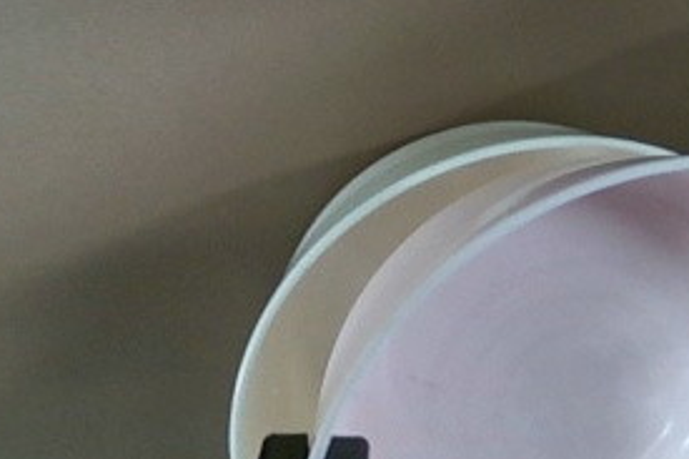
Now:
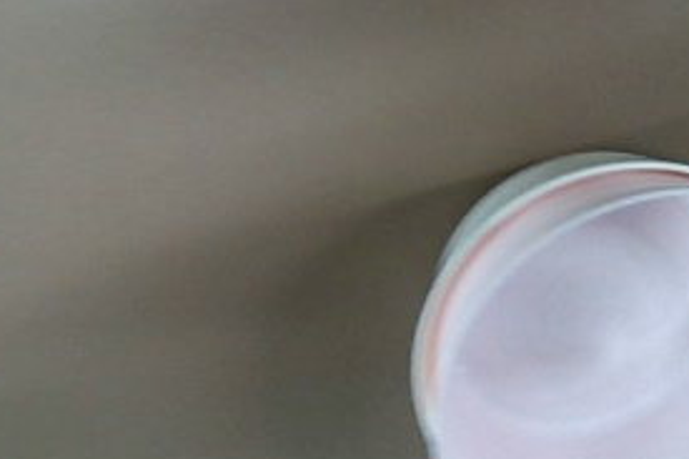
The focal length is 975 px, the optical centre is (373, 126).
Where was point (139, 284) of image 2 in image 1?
out of view
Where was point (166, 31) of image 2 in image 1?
out of view
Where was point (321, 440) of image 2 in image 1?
out of view
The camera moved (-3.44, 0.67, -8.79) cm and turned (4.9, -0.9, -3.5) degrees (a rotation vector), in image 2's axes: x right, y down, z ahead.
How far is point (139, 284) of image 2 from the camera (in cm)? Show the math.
In image 1: out of view, so can't triangulate
Depth by eye ≈ 30.8 cm
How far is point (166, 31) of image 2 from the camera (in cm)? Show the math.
In image 1: out of view, so can't triangulate
Depth by eye ≈ 28.5 cm
